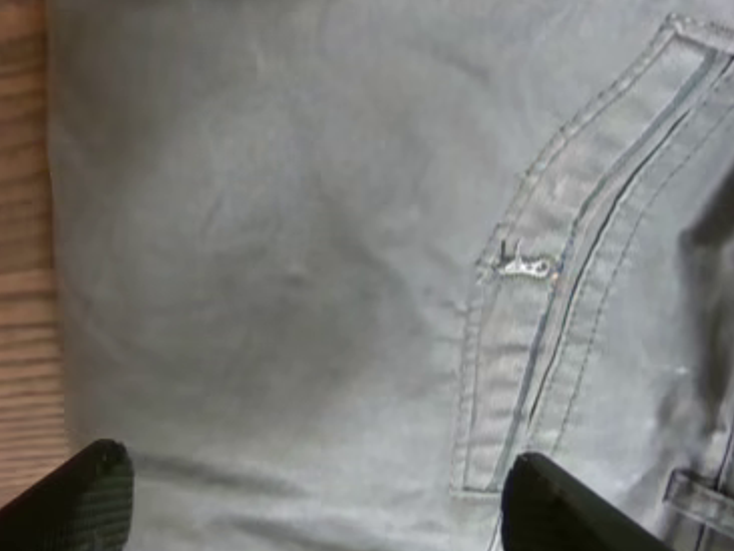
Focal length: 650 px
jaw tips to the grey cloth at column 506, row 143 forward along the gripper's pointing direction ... 10.1 cm.
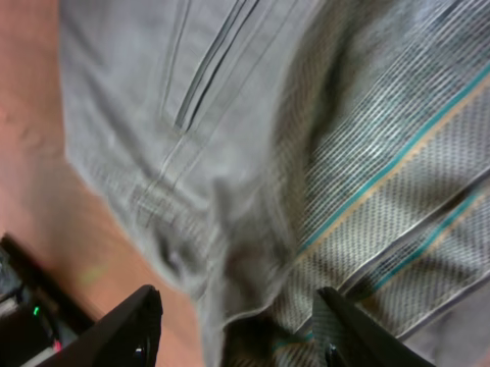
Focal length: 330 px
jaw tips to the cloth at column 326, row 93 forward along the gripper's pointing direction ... 7.2 cm.
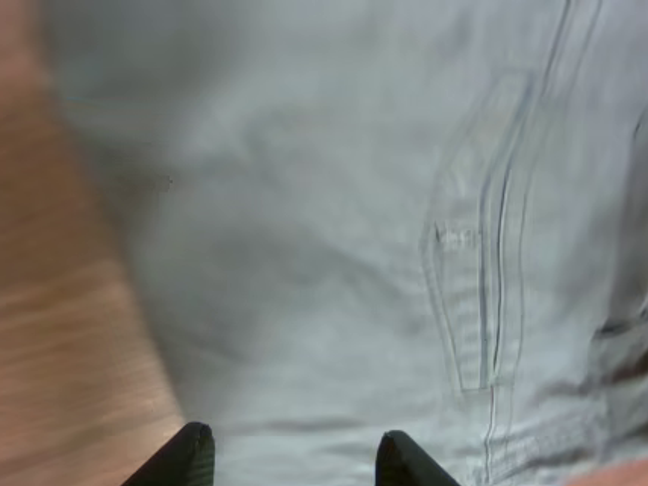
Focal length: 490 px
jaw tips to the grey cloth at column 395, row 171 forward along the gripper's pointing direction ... 13.4 cm.
